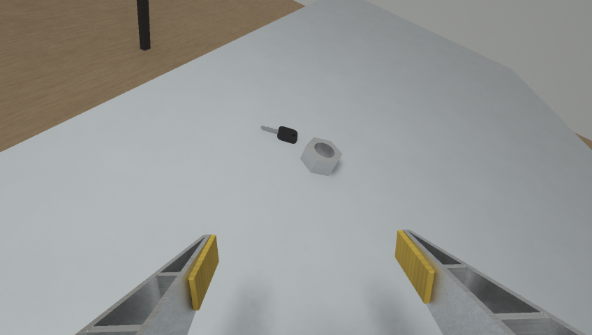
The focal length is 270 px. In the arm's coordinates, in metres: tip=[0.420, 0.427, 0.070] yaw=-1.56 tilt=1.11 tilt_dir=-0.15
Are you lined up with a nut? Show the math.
Nut: pixel (318, 161)
Going straight down, the gripper lands at: (255, 318)
Gap right in the image: about 0.052 m
Gap up in the image: about 0.149 m
Image right, in the arm's axes = (cos(yaw), sin(yaw)) = (cos(-1.56), sin(-1.56)) = (0.011, -1.000)
Image up, in the arm's axes = (-sin(yaw), cos(yaw)) = (1.000, 0.011)
Move = gap right * image right + gap up * image up = 0.052 * (0.011, -1.000) + 0.149 * (1.000, 0.011) = (0.150, -0.050) m
Target = tip + move = (0.420, 0.427) + (0.150, -0.050) = (0.570, 0.377) m
Length of the move = sqrt(0.150^2 + (-0.050)^2) = 0.158 m
Lined up (within 0.02 m)? 0.158 >= 0.02, so no
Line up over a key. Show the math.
Key: pixel (283, 133)
Going straight down, the gripper lands at: (255, 318)
Gap right in the image: about 0.017 m
Gap up in the image: about 0.203 m
Image right, in the arm's axes = (cos(yaw), sin(yaw)) = (cos(-1.56), sin(-1.56)) = (0.011, -1.000)
Image up, in the arm's axes = (-sin(yaw), cos(yaw)) = (1.000, 0.011)
Move = gap right * image right + gap up * image up = 0.017 * (0.011, -1.000) + 0.203 * (1.000, 0.011) = (0.203, -0.015) m
Target = tip + move = (0.420, 0.427) + (0.203, -0.015) = (0.623, 0.412) m
Length of the move = sqrt(0.203^2 + (-0.015)^2) = 0.204 m
Already lined up (within 0.02 m)? 0.204 >= 0.02, so no
